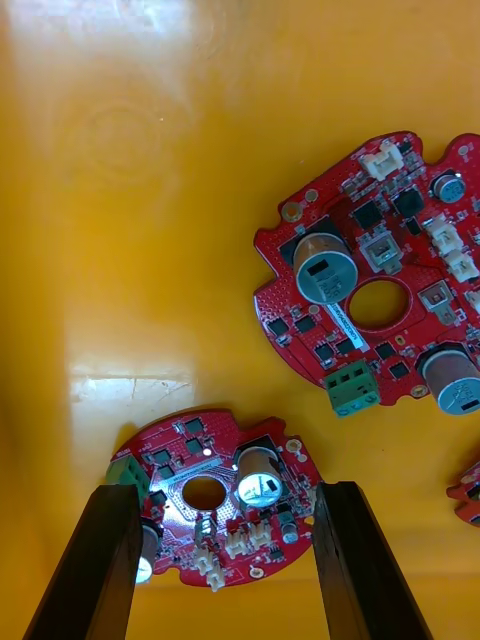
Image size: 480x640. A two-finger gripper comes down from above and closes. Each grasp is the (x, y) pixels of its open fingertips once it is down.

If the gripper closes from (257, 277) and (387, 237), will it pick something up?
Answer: Yes

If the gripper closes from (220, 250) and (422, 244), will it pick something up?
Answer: Yes

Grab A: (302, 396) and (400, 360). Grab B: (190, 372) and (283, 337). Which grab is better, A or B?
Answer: A

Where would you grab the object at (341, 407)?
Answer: [[326, 339], [371, 419]]

